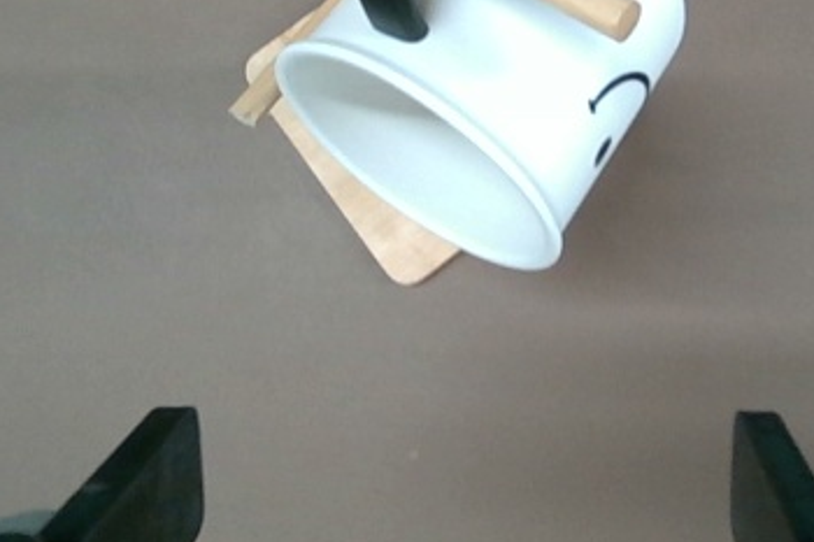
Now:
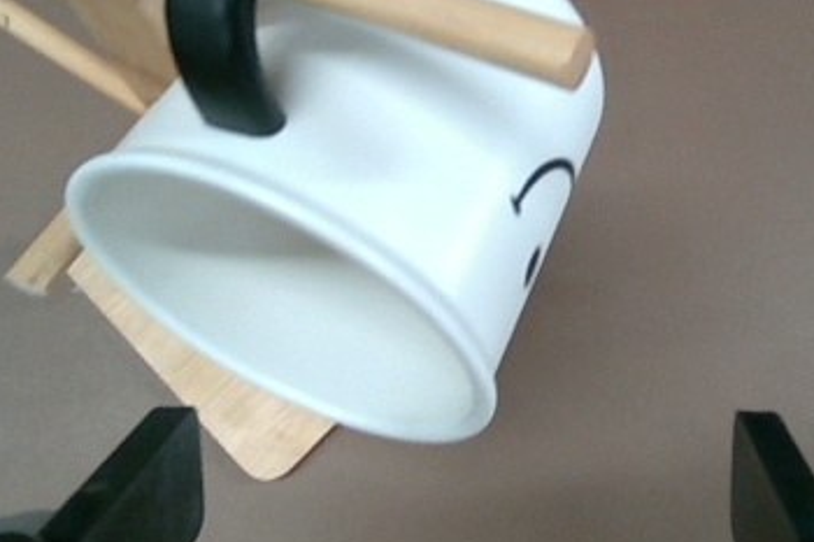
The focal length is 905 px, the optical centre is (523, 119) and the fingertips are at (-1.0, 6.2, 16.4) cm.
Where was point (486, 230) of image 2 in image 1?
[565, 123]
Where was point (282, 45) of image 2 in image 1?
out of view
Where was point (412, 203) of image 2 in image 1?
[512, 98]
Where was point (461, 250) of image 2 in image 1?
[545, 137]
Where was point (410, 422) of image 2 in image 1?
[507, 257]
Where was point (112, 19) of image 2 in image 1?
out of view
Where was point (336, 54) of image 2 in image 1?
out of view
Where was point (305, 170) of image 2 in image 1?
[438, 69]
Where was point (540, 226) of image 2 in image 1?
[613, 122]
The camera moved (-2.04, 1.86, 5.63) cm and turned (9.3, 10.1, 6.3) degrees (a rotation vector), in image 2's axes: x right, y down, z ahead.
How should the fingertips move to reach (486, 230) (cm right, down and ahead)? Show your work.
Match in image 1: (565, 123)
Lens distortion: small
Without the rotation = (565, 123) rotated by (-9.3, -10.1, -6.3) degrees = (413, 276)
Disparity in x = 413 − 486 = -73 px
Pixels from centre = 413 − 523 = -110 px
Depth = (focal length × move right − pixels from centre × move ahead) ÷ disparity = (905 × (-2.04) − (-110) × 5.63) ÷ (-73) = (-1846.2 − (-619.3)) ÷ (-73) = -1226.9 ÷ (-73) = 16.8 cm
Right of the camera = (x − centre x) × depth ÷ focal length = (486 − 523) × 16.8 ÷ 905 = -0.7 cm
Down from the camera = (y − centre y) × depth ÷ focal length = (230 − 119) × 16.8 ÷ 905 = 2.1 cm
Offset = (right, down, depth) − fingertips = (-0.7, 2.1, 16.8) − (-1.0, 6.2, 16.4) = (0.3, -4.1, 0.4) cm
Between the fingers? no
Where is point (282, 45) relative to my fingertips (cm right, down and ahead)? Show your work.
Match in image 1: out of view, so can't triangulate
Depth by eye ≈ 16.8 cm
Right of the camera = (x − centre x) × depth ÷ focal length = (282 − 523) × 16.8 ÷ 905 = -4.5 cm
Down from the camera = (y − centre y) × depth ÷ focal length = (45 − 119) × 16.8 ÷ 905 = -1.4 cm
Offset = (right, down, depth) − fingertips = (-4.5, -1.4, 16.8) − (-1.0, 6.2, 16.4) = (-3.5, -7.6, 0.4) cm
Between the fingers? no
